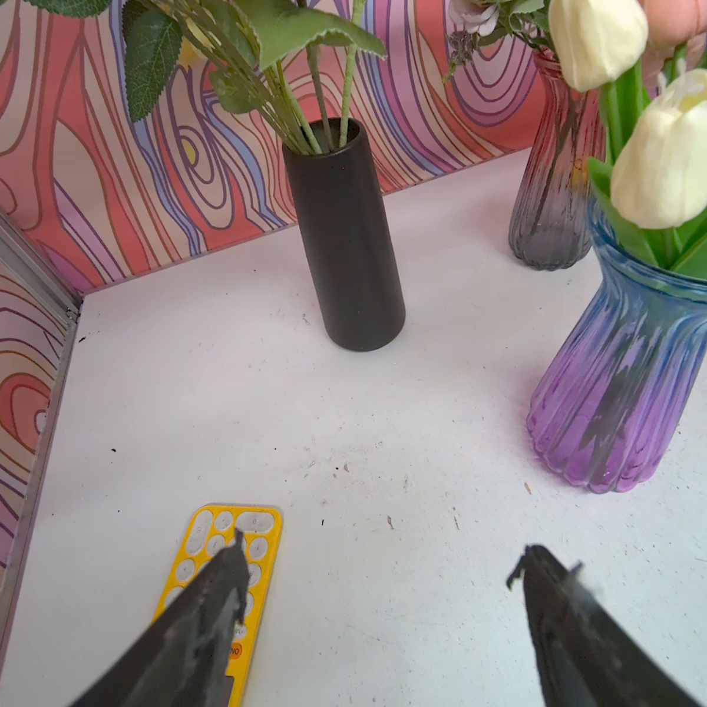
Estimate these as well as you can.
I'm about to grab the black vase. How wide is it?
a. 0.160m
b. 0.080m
b.

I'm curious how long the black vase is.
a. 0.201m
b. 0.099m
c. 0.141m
a.

